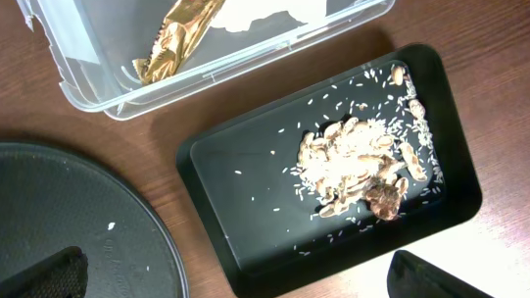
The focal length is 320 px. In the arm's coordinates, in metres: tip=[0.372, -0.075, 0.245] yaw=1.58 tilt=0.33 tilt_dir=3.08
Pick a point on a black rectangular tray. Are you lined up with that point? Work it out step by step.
Black rectangular tray: at (239, 180)
Spot straight below the gripper: (231, 157)
Gap right in the picture ≈ 0.009 m
Gap up in the picture ≈ -0.025 m
Picture right, in the arm's axes = (cos(yaw), sin(yaw)) = (cos(1.58), sin(1.58)) = (-0.009, 1.000)
Picture up, in the arm's axes = (-sin(yaw), cos(yaw)) = (-1.000, -0.009)
Move = gap right · picture right + gap up · picture up = 0.009 · (-0.009, 1.000) + (-0.025) · (-1.000, -0.009) = (0.025, 0.009) m
Goal = tip + move = (0.372, -0.075) + (0.025, 0.009) = (0.397, -0.066) m
Distance to move = √(0.025² + 0.009²) = 0.027 m
Lined up (within 0.02 m)? 0.027 ≥ 0.02, so no
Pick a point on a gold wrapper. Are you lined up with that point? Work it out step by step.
Gold wrapper: at (186, 22)
Spot straight below the gripper: (231, 157)
Gap right in the picture ≈ -0.041 m
Gap up in the picture ≈ 0.128 m
Picture right, in the arm's axes = (cos(yaw), sin(yaw)) = (cos(1.58), sin(1.58)) = (-0.009, 1.000)
Picture up, in the arm's axes = (-sin(yaw), cos(yaw)) = (-1.000, -0.009)
Move = gap right · picture right + gap up · picture up = -0.041 · (-0.009, 1.000) + 0.128 · (-1.000, -0.009) = (-0.128, -0.042) m
Goal = tip + move = (0.372, -0.075) + (-0.128, -0.042) = (0.244, -0.117) m
Distance to move = √((-0.128)² + (-0.042)²) = 0.135 m
Lined up (within 0.02 m)? 0.135 ≥ 0.02, so no
